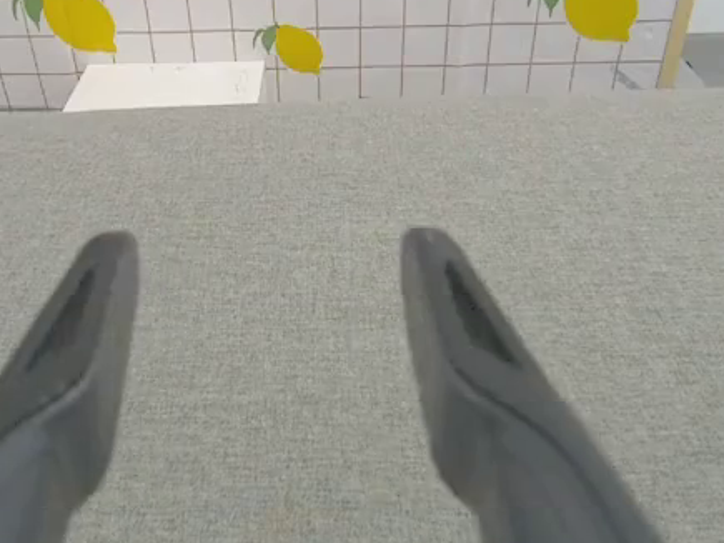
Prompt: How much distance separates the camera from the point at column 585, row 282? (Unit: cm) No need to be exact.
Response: 33 centimeters

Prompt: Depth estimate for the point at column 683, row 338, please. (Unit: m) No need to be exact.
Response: 0.30 meters

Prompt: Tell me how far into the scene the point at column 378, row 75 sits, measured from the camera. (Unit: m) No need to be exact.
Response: 0.98 meters

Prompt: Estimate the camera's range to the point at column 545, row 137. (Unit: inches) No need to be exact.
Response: 16 inches

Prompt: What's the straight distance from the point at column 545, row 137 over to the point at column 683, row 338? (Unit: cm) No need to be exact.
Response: 14 centimeters

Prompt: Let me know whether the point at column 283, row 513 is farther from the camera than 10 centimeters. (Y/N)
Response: Y

